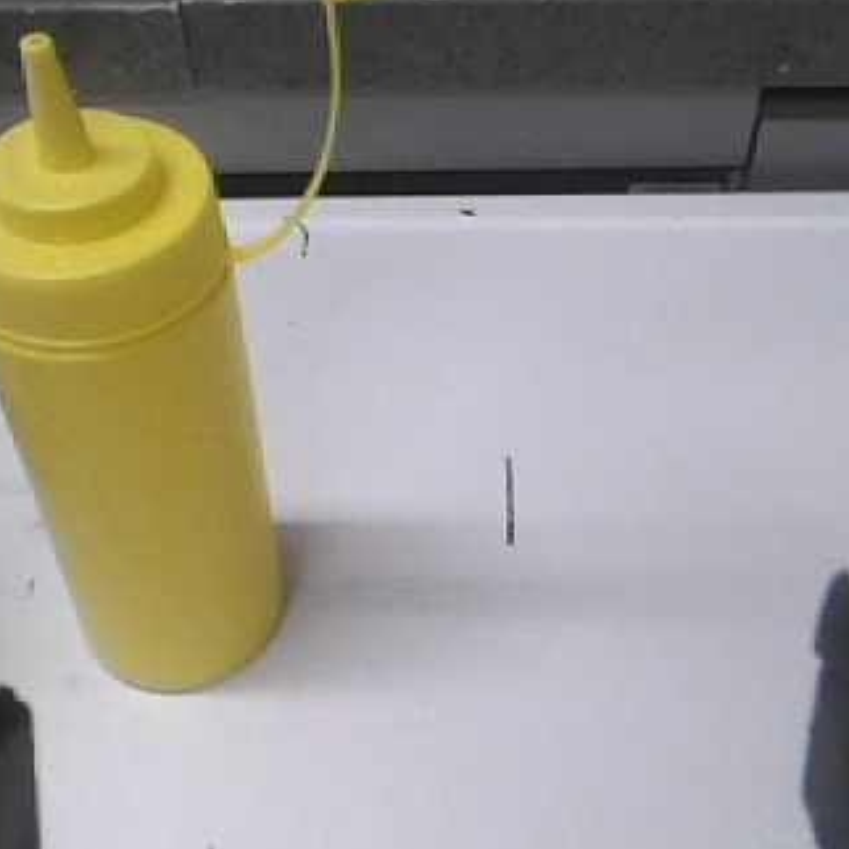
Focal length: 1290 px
Question: If the hand sits mid-frame, which side of it, right or left, has less room to spare because of the bottle at pixel x=90, y=254?
Answer: left

Question: Suppose a robot must pull the bottle at pixel x=90, y=254, not push it, so it lines up with the image centre. Which side of the bottle at pixel x=90, y=254 should the gripper hold, left or right?
Answer: right

